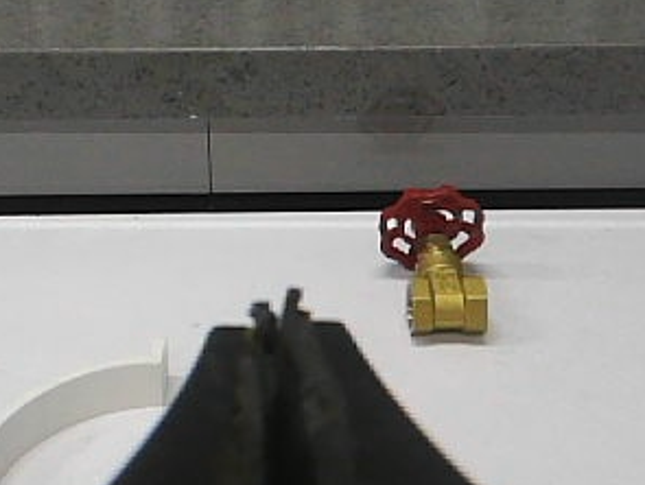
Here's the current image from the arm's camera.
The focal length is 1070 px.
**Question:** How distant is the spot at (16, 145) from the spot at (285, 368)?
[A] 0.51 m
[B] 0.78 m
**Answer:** A

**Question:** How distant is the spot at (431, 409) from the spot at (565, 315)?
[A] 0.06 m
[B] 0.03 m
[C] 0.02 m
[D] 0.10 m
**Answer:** D

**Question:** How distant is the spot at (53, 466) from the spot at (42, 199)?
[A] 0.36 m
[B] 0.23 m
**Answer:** B

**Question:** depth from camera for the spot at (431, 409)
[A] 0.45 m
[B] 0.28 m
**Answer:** A

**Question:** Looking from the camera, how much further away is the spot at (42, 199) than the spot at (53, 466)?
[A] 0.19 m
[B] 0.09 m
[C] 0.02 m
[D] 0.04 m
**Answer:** A

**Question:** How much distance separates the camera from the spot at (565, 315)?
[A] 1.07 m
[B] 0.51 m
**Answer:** B

